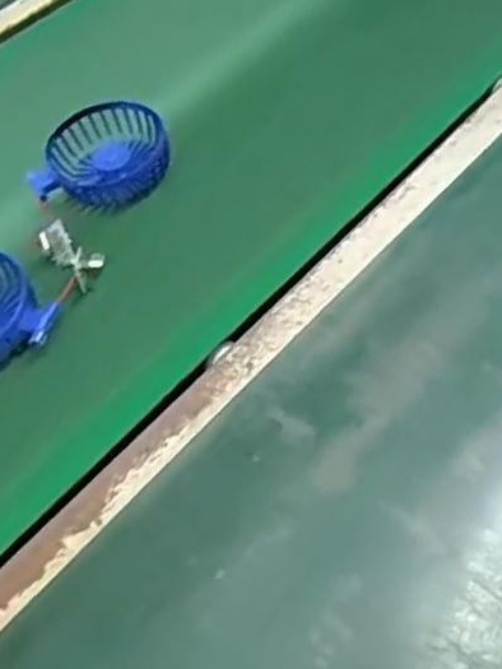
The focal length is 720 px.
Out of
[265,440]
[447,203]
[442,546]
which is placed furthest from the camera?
[447,203]

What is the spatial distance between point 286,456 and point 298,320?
0.09 m

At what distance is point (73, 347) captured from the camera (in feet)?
1.83

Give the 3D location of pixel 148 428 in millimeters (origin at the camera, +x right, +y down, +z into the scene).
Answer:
(-58, 54, 438)

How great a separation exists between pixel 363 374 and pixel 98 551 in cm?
17.2

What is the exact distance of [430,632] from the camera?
355 mm

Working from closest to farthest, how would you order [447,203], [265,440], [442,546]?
1. [442,546]
2. [265,440]
3. [447,203]

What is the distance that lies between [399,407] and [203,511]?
123 mm

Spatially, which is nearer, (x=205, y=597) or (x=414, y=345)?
(x=205, y=597)

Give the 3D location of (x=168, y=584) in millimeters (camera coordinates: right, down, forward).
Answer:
(-40, 125, 381)

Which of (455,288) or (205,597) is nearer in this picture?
(205,597)

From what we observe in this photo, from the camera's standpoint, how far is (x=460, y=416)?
0.41 m

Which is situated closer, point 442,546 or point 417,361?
point 442,546

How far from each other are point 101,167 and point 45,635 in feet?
1.05

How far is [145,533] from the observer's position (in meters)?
0.39

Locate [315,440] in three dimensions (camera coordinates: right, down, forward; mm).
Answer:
(38, 59, 411)

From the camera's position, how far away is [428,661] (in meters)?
0.35

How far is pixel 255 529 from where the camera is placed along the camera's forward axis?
0.39m

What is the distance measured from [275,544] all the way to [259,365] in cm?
11.0

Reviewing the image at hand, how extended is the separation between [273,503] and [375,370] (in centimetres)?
9.8

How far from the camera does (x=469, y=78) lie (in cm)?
137.2

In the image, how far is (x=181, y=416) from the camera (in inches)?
17.30

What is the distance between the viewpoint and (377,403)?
1.367ft
